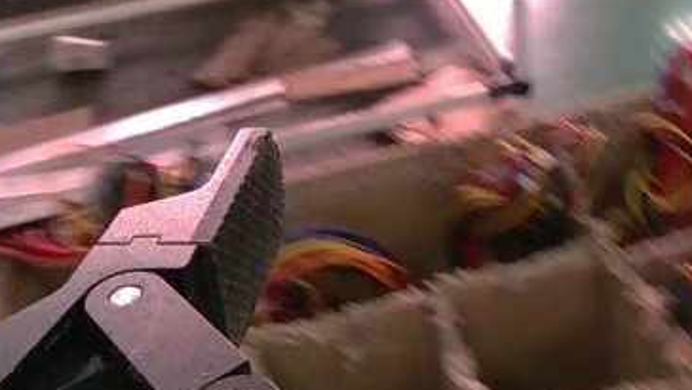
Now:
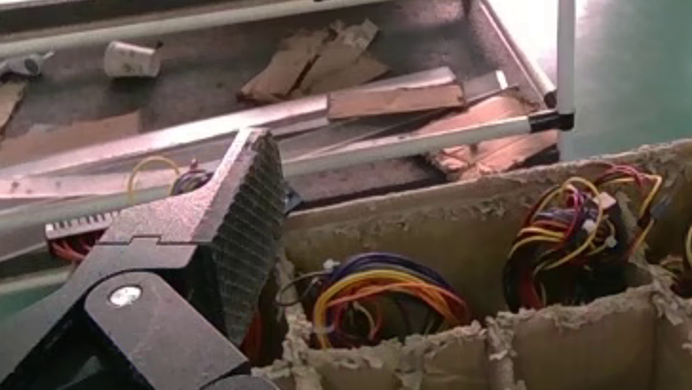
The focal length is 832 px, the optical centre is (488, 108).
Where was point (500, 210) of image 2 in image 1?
[441, 175]
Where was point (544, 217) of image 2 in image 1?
[487, 181]
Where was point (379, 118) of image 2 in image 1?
[336, 97]
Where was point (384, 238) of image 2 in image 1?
[324, 212]
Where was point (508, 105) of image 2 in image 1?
[465, 75]
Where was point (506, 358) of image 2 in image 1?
[452, 325]
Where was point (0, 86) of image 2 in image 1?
out of view
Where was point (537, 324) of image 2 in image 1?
[482, 289]
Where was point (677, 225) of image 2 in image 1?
[619, 178]
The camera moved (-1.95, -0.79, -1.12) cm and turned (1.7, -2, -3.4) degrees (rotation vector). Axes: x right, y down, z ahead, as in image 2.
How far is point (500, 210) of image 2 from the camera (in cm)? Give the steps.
Same point in image 1: (441, 175)
Lens distortion: small
Without the rotation = (441, 175) rotated by (-1.7, 2, 3.4) degrees = (465, 198)
Disparity in x = 465 - 500 = -35 px
Pixels from centre = 465 - 488 = -23 px
Depth = (focal length · move right - pixels from centre · move ahead) / disparity = (832 · (-1.95) - (-23) · (-1.12)) / (-35) = (-1622.4 - 25.76) / (-35) = -1648.16 / (-35) = 47.1 cm
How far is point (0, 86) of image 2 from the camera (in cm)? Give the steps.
Same point in image 1: out of view, so can't triangulate
Estimated depth ≈ 161.2 cm
